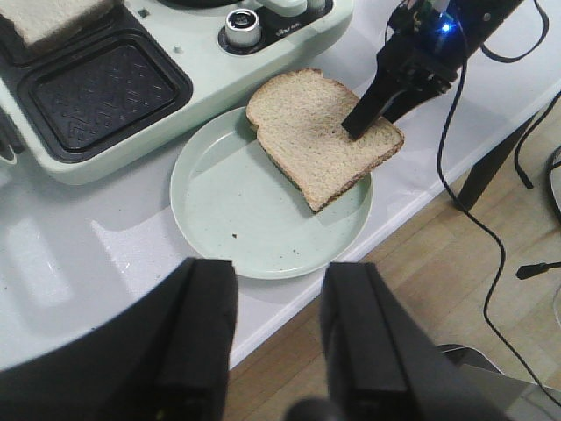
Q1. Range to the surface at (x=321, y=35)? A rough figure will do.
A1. 44 cm

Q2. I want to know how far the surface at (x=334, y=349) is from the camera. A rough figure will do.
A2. 9 cm

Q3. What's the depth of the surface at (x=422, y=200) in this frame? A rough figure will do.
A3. 41 cm

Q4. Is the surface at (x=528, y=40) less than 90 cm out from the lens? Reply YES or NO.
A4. YES

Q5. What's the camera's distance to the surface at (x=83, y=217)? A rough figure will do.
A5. 40 cm

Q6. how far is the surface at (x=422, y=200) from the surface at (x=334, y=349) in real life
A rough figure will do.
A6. 34 cm

